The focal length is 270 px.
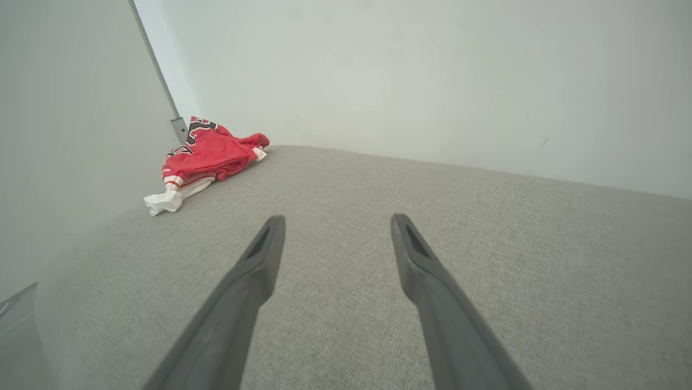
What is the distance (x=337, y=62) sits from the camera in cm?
60.0

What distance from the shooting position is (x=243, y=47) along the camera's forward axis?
2.391 ft

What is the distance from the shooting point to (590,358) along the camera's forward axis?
0.469 ft

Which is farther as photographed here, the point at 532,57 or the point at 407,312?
the point at 532,57

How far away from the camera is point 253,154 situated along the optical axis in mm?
486

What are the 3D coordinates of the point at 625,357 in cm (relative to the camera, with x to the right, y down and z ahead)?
(15.7, 8.0, 14.0)

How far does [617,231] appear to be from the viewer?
0.712 feet

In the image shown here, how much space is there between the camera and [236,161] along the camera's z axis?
456 mm

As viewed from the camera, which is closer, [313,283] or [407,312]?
[407,312]

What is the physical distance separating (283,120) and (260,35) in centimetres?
21.9

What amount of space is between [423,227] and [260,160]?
36.6 cm

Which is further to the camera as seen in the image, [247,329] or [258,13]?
[258,13]

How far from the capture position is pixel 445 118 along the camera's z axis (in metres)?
0.530

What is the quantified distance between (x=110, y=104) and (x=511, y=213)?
1.156 m

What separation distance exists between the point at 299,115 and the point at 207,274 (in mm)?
584

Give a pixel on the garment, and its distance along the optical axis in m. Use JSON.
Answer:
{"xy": [207, 155], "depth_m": 0.451}

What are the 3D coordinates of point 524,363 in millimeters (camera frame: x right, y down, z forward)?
(102, 85, 148)

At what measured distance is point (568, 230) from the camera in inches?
8.91
